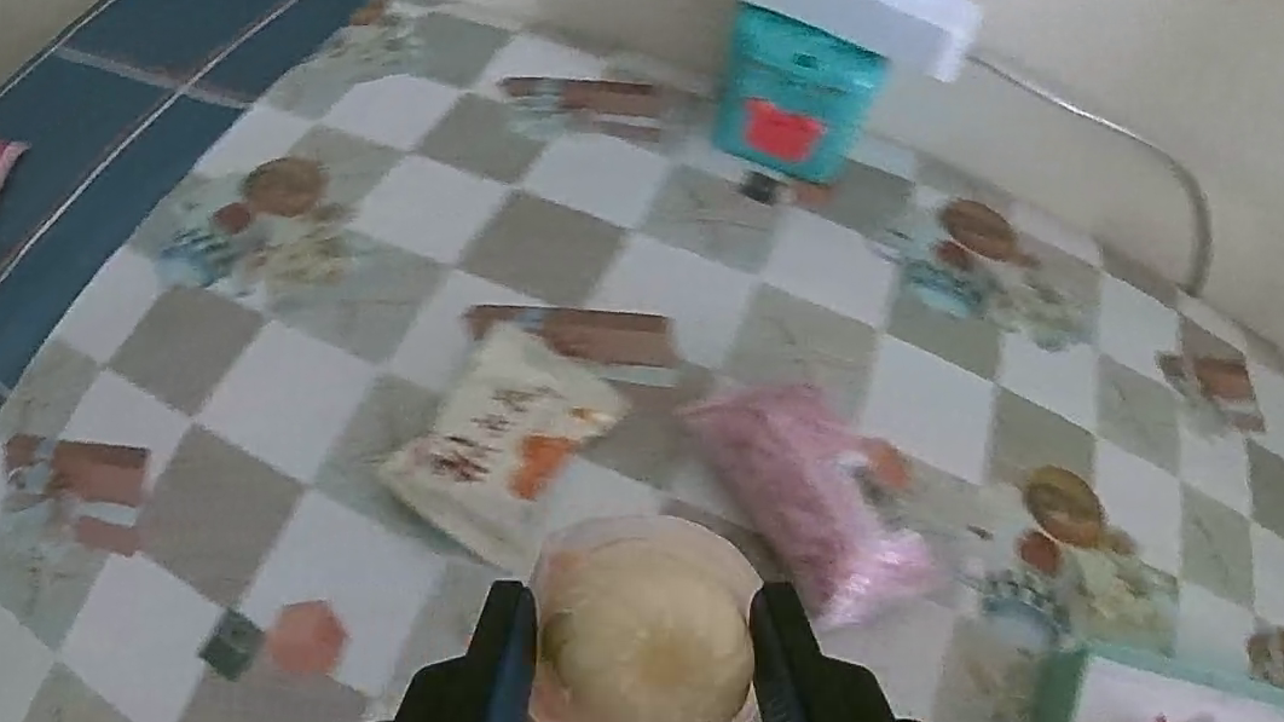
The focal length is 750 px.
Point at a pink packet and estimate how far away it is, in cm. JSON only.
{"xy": [782, 451], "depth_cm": 27.1}
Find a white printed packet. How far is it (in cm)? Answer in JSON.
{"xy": [520, 408], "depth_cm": 28.7}
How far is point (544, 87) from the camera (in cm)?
41.2
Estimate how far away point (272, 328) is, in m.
0.311
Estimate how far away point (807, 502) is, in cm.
26.3
